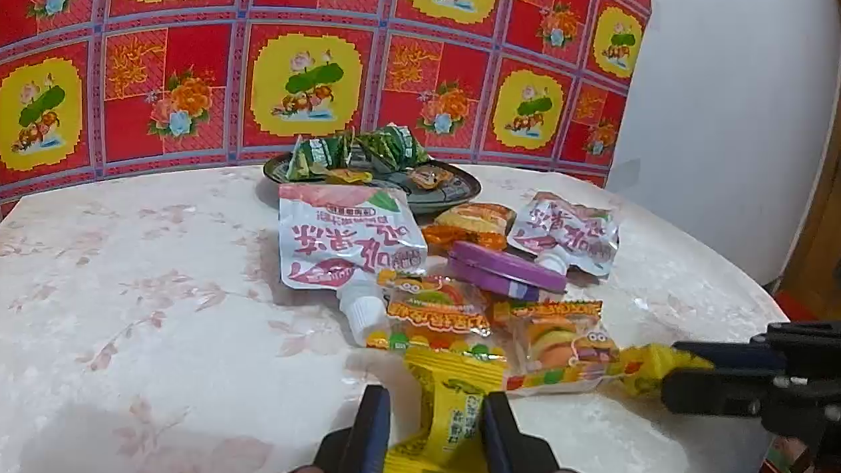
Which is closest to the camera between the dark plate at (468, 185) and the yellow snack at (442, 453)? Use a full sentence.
Of the dark plate at (468, 185) and the yellow snack at (442, 453), the lower depth value goes to the yellow snack.

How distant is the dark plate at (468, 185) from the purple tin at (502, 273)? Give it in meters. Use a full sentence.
The 3D distance between the purple tin at (502, 273) and the dark plate at (468, 185) comes to 0.180 m.

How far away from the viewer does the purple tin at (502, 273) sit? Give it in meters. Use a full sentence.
From where the picture was taken, the purple tin at (502, 273) is about 0.170 m away.

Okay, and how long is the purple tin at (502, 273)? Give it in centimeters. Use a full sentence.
The estimate for the length of the purple tin at (502, 273) is 5.4 cm.

